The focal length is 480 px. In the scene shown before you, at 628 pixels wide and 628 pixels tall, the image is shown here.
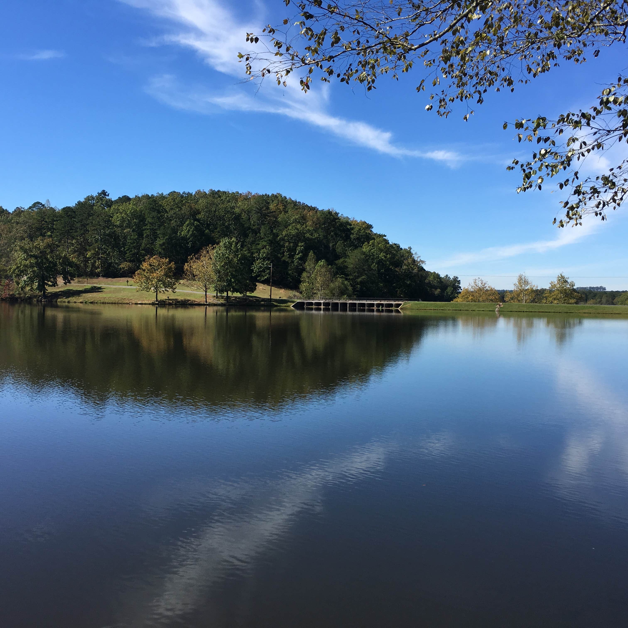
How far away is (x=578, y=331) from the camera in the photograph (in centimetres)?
4641

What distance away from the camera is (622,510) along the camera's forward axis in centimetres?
757

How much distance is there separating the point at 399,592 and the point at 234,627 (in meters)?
1.80

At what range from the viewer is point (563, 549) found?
634 cm

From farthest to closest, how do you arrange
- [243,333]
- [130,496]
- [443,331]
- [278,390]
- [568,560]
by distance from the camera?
[443,331], [243,333], [278,390], [130,496], [568,560]

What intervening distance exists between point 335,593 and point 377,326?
143ft

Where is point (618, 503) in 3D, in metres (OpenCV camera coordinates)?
(4.92, 3.07, 7.82)

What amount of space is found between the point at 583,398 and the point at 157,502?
559 inches

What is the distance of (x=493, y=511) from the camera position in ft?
24.1

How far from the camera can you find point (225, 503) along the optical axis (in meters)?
7.29

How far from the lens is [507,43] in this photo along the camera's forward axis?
9.12 meters

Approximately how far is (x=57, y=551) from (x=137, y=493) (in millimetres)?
1769

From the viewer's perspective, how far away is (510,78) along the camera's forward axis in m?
9.48

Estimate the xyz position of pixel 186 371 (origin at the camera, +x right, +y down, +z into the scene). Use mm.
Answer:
(-4800, 2171, 18234)

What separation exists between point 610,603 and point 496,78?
8856mm

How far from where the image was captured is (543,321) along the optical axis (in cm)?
6656

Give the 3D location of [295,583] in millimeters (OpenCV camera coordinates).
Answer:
(-202, 2991, 5367)

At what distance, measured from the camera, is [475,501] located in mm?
7699

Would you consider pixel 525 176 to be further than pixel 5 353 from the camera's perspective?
No

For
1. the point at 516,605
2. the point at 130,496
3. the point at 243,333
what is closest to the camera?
the point at 516,605

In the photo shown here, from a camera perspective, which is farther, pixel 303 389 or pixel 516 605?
pixel 303 389

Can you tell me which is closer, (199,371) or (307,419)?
(307,419)

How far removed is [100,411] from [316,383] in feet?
23.7
